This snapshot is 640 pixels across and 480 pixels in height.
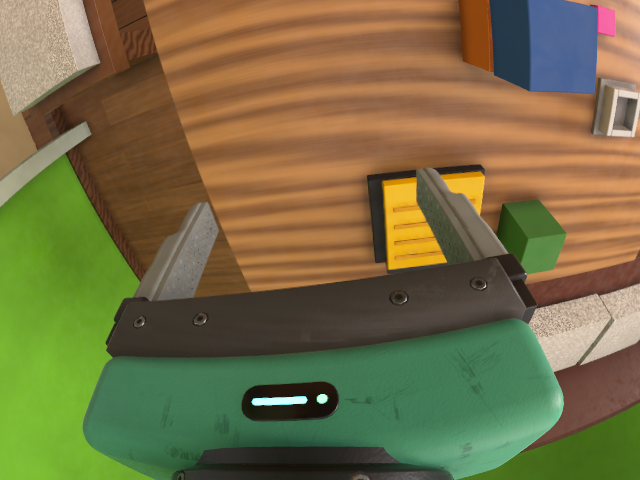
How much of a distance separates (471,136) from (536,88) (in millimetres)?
215

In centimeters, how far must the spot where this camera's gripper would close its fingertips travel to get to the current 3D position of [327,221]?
40.1

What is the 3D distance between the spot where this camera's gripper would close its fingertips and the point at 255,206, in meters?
0.401

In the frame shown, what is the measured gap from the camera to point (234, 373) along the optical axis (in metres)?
0.061

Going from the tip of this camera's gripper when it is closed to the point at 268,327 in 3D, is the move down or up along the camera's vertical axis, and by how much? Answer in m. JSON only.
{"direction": "down", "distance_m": 0.041}

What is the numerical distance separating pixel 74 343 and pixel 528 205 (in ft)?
6.091

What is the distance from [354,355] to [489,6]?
39.3cm

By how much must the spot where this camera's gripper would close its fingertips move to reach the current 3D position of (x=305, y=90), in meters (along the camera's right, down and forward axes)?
(-0.017, -0.195, 0.254)

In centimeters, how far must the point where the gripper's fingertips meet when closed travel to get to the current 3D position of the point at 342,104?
32.2

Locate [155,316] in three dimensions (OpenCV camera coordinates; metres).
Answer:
(-0.047, 0.022, 0.079)

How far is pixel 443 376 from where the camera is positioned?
0.053 meters

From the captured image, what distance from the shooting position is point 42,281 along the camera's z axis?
1048 millimetres

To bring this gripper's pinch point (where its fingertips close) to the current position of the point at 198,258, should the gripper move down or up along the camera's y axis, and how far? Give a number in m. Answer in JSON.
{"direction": "down", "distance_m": 0.030}

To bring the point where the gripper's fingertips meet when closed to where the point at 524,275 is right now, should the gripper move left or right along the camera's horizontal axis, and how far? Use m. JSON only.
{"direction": "right", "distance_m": 0.068}

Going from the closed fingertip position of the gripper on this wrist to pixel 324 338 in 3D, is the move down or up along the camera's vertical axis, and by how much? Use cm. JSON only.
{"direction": "down", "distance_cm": 4.2}

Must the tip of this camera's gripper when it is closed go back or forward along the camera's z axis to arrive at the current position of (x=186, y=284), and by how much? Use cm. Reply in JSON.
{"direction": "back", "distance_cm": 3.6}

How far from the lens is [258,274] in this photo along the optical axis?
65.5 cm

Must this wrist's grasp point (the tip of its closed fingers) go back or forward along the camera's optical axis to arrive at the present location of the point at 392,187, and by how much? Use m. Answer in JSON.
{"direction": "forward", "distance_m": 0.281}

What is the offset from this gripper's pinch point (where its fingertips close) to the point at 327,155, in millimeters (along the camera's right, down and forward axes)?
(16, -112, 320)

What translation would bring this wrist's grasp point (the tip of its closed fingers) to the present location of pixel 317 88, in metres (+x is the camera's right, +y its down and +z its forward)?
(0.001, -0.197, 0.252)
